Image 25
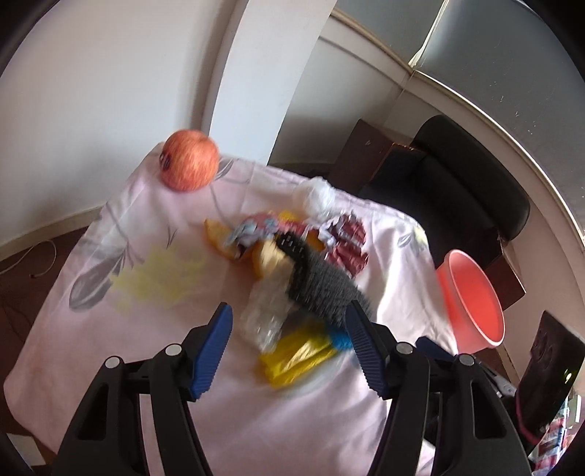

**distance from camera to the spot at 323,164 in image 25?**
Maybe 1.43 m.

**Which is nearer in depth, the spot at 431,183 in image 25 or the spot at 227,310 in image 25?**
The spot at 227,310 in image 25 is nearer.

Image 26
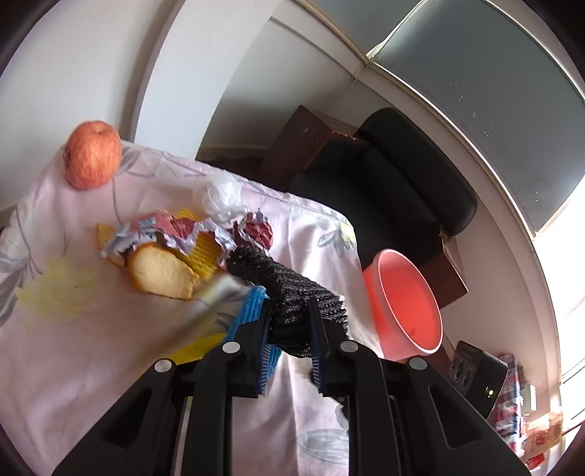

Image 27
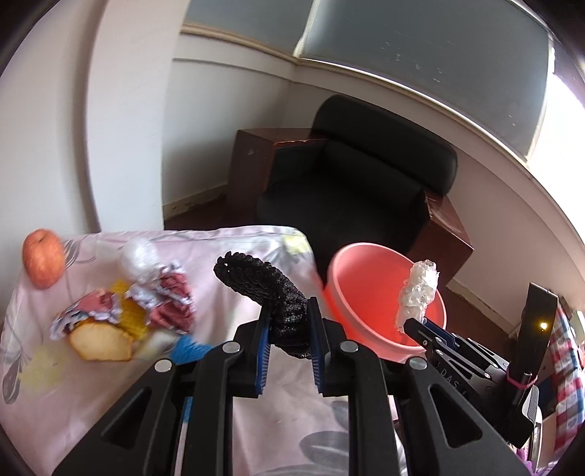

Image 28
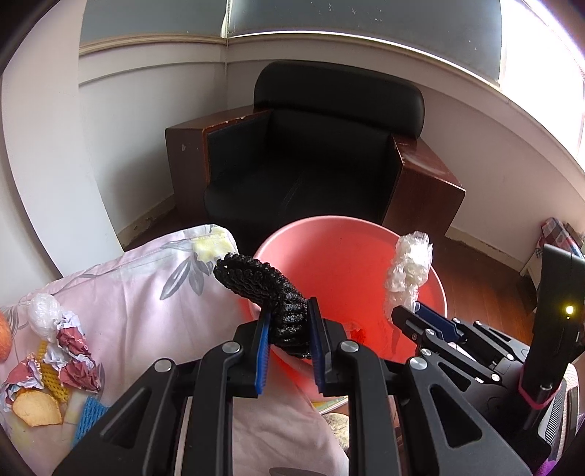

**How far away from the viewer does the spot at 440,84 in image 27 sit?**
0.77 m or so.

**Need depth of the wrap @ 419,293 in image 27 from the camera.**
Roughly 0.21 m from the viewpoint.

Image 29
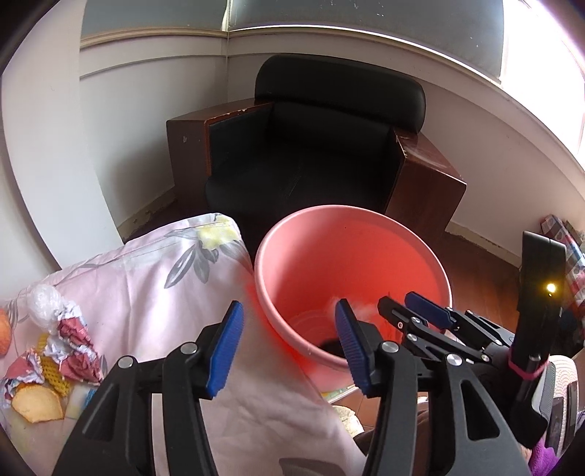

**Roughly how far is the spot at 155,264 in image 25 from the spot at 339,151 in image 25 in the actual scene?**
Straight line: 1.47 m.

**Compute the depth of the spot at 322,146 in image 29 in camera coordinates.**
Somewhere near 0.89 m.

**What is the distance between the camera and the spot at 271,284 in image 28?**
Roughly 0.12 m.

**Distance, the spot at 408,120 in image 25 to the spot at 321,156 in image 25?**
Best guess: 0.69 m.

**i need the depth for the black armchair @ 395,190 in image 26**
Somewhere near 1.03 m.

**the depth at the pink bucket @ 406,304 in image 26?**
The pink bucket @ 406,304 in image 26 sits about 0.47 m away.

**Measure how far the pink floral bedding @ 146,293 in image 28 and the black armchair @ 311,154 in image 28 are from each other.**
Around 0.87 m.

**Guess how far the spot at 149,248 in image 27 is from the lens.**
The depth is 0.24 m.

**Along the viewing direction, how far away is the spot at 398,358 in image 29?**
The depth is 0.07 m.

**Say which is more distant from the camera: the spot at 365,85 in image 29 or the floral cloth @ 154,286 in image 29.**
I'd go with the spot at 365,85 in image 29.

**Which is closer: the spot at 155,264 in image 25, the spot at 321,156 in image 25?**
Should be the spot at 155,264 in image 25.

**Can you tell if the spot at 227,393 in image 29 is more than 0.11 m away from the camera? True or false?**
true

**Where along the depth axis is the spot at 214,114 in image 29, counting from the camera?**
Depth: 0.61 m.

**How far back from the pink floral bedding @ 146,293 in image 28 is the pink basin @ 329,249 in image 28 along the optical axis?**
About 0.11 m.

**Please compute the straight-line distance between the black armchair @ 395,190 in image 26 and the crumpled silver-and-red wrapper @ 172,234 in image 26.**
I'd say 1.10 m.

